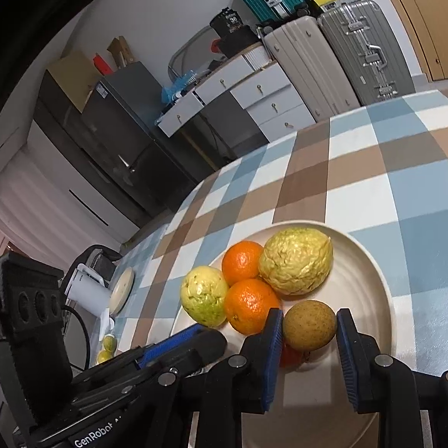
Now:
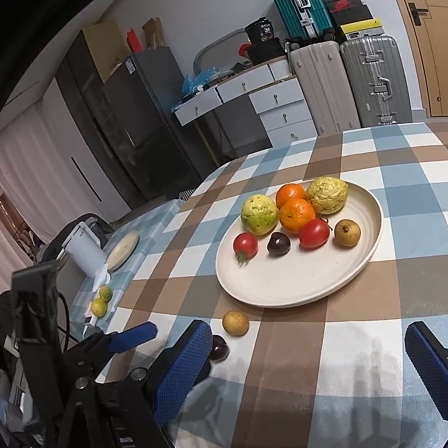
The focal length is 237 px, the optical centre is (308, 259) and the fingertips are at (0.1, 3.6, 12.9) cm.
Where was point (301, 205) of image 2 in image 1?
[249, 298]
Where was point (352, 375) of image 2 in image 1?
out of view
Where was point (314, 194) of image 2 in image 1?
[269, 274]
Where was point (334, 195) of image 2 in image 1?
[303, 272]
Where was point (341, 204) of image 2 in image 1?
[321, 279]
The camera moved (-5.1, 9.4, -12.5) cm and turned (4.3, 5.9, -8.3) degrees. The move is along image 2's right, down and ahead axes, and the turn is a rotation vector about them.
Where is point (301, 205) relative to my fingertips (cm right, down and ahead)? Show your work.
Match in image 1: (249, 298)
Lens distortion: small
With the camera's turn undone = (249, 298) rotated by (-4.3, -5.9, 8.3) degrees = (215, 307)
Parallax in y = 307 − 205 = 102 px
Pixels from centre = 307 − 259 = 48 px
Depth = (focal length × move down − pixels from centre × move ahead) ÷ parallax = (237 × 9.4 − 48 × (-12.5)) ÷ 102 = (2227.8 − (-600)) ÷ 102 = 2827.8 ÷ 102 = 27.7 cm
Right of the camera = (x − centre x) × depth ÷ focal length = (301 − 308) × 27.7 ÷ 237 = -0.8 cm
Down from the camera = (y − centre y) × depth ÷ focal length = (205 − 259) × 27.7 ÷ 237 = -6.3 cm
Offset = (right, down, depth) − fingertips = (-0.8, -6.3, 27.7) − (0.1, 3.6, 12.9) = (-0.9, -9.9, 14.8) cm
Would the fingertips close on that exact spot? no
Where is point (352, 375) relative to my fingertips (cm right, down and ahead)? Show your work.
Match in image 1: out of view, so can't triangulate
Depth ≈ 17.1 cm
Right of the camera ≈ 3.5 cm
Down from the camera ≈ 9.3 cm
Offset = (right, down, depth) − fingertips = (3.5, 9.3, 17.1) − (0.1, 3.6, 12.9) = (3.4, 5.7, 4.2) cm
Would the fingertips close on that exact spot? no
